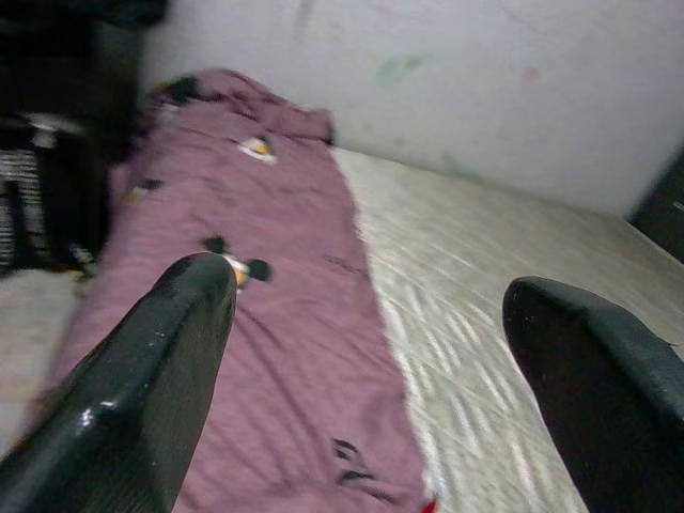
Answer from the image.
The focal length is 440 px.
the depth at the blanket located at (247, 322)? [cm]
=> 60.6cm
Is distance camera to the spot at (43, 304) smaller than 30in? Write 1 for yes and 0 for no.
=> 0
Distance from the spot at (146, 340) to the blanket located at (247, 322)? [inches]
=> 22.0in
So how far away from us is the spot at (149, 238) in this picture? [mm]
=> 697mm
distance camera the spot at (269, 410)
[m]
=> 0.503m
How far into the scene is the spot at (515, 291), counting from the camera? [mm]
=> 100mm
